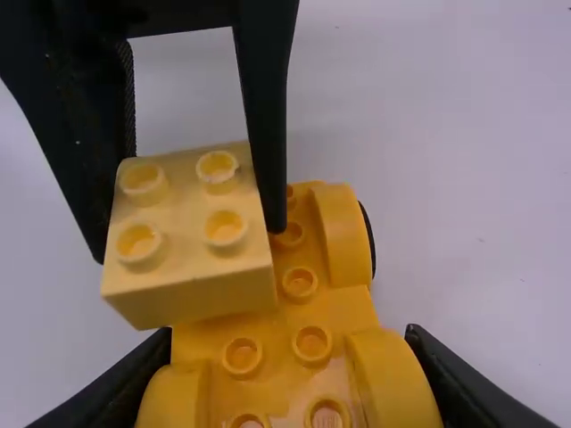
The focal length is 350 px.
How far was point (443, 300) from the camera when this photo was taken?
11.2 centimetres

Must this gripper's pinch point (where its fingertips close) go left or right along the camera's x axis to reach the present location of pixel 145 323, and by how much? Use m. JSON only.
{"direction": "left", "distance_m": 0.031}

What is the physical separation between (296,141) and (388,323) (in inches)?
3.74

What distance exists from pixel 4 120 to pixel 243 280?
20.5cm

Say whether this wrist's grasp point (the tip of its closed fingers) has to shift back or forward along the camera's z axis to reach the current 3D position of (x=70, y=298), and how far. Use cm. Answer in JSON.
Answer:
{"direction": "forward", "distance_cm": 2.4}

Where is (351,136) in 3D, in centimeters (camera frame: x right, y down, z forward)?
(3.1, -3.9, 16.7)

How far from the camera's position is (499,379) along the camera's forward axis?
0.096 meters

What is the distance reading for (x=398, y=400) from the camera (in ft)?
0.211

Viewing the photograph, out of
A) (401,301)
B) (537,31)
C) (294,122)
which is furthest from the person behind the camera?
(537,31)

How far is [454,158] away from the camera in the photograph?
0.154 meters

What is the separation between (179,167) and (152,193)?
1.0 cm

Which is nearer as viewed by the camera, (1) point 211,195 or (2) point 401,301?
(1) point 211,195

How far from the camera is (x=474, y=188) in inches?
5.58

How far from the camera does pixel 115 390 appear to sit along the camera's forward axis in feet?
0.203

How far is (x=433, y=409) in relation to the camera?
0.206ft

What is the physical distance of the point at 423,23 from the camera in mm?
245

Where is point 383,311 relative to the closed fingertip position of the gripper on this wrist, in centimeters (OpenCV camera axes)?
(3.0, -0.5, 1.6)

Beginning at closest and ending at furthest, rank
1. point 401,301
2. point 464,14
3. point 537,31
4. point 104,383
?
point 104,383
point 401,301
point 537,31
point 464,14

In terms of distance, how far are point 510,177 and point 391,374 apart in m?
0.117

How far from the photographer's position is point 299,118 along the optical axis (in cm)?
17.9

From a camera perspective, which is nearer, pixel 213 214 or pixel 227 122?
pixel 213 214

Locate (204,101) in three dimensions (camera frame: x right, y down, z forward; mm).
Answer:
(-46, -65, 195)

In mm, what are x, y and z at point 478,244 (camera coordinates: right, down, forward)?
(69, 10, 125)

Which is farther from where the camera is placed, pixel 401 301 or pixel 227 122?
pixel 227 122

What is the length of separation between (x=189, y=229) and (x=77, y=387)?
0.224 ft

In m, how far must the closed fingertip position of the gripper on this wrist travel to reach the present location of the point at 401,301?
0.041

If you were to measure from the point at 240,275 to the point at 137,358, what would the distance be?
3.0cm
